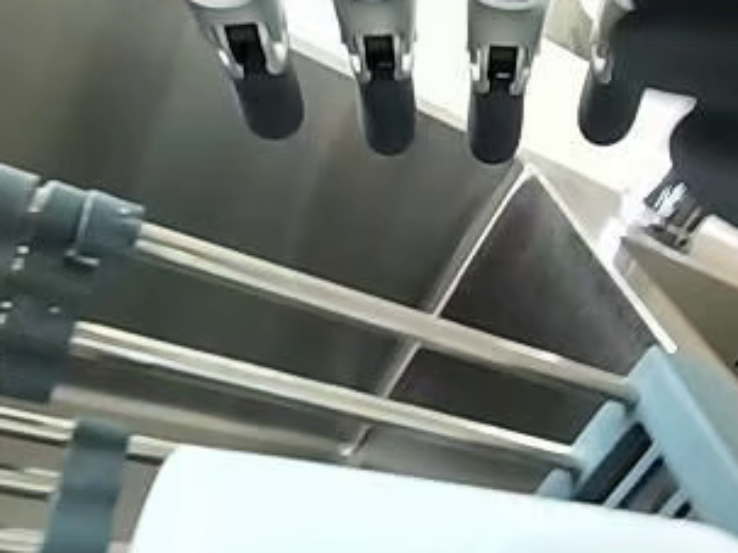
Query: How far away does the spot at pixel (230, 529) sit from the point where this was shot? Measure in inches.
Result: 4.3 in.
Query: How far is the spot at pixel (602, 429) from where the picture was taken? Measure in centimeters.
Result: 22.2 cm.
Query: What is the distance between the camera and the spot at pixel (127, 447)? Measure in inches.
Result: 8.1 in.
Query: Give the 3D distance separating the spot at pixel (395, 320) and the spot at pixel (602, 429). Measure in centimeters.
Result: 7.4 cm.
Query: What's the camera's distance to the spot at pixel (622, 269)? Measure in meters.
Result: 0.288 m.
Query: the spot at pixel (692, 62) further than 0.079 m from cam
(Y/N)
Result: N.
